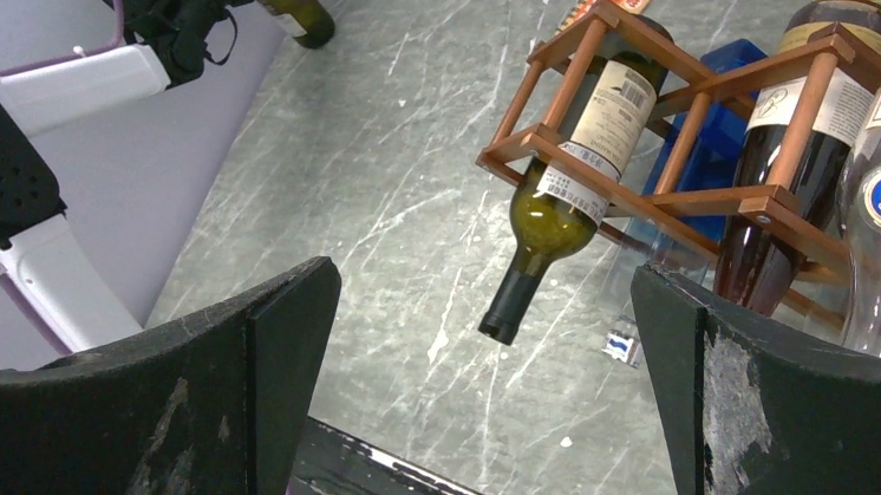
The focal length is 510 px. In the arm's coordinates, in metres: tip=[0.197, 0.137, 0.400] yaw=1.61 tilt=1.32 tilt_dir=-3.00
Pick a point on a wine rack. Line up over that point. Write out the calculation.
Wine rack: at (755, 209)
Where the gripper would land: (650, 392)
Error right in the image ≈ 0.093 m
Error up in the image ≈ 0.073 m
Image right, in the arm's axes = (cos(yaw), sin(yaw)) = (cos(1.61), sin(1.61)) = (-0.039, 0.999)
Image up, in the arm's axes = (-sin(yaw), cos(yaw)) = (-0.999, -0.039)
Move = error right · image right + error up · image up = 0.093 · (-0.039, 0.999) + 0.073 · (-0.999, -0.039) = (-0.077, 0.090) m
Target = tip + move = (0.197, 0.137) + (-0.077, 0.090) = (0.120, 0.227) m
Distance to move = √((-0.077)² + 0.090²) = 0.118 m
Already lined up (within 0.02 m)? 0.118 ≥ 0.02, so no
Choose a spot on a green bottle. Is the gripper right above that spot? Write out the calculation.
Green bottle: at (596, 123)
Where the gripper would land: (650, 392)
Error right in the image ≈ 0.001 m
Error up in the image ≈ 0.182 m
Image right, in the arm's axes = (cos(yaw), sin(yaw)) = (cos(1.61), sin(1.61)) = (-0.039, 0.999)
Image up, in the arm's axes = (-sin(yaw), cos(yaw)) = (-0.999, -0.039)
Move = error right · image right + error up · image up = 0.001 · (-0.039, 0.999) + 0.182 · (-0.999, -0.039) = (-0.182, -0.006) m
Target = tip + move = (0.197, 0.137) + (-0.182, -0.006) = (0.015, 0.131) m
Distance to move = √((-0.182)² + (-0.006)²) = 0.182 m
Lined up (within 0.02 m)? 0.182 ≥ 0.02, so no
